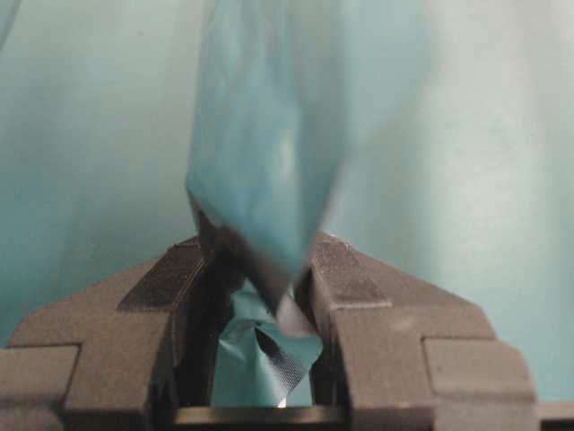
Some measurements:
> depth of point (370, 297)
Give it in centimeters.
9.7
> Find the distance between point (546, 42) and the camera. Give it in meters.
0.220
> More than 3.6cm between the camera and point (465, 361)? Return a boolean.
True
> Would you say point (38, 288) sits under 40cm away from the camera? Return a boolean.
True
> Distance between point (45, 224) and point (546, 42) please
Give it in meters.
0.197
